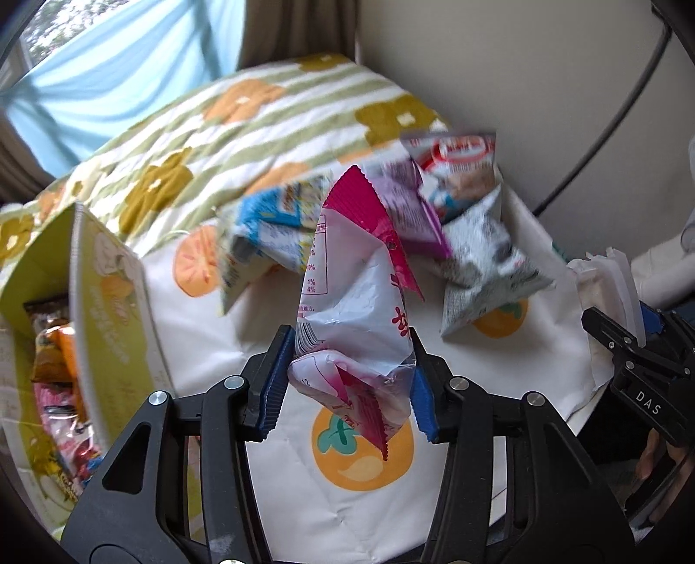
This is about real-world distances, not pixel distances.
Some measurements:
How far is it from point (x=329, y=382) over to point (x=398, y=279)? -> 0.051 m
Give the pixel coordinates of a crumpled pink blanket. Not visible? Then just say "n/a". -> n/a
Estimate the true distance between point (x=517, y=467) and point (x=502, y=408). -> 0.021 m
